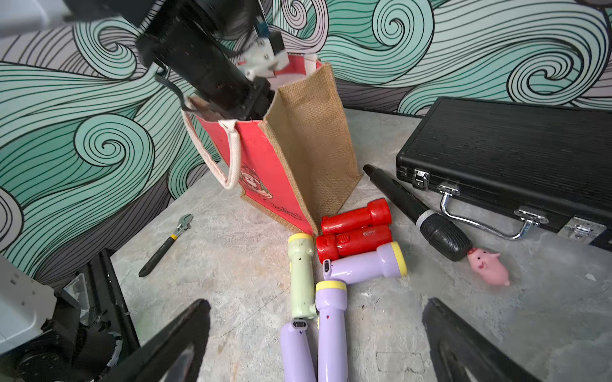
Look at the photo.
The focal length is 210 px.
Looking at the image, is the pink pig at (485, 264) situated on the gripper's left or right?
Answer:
right
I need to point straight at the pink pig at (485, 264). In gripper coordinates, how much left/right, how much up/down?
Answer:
right by 8.8 in, down by 4.7 in
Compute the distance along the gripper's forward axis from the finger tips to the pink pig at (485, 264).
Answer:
5.8 in
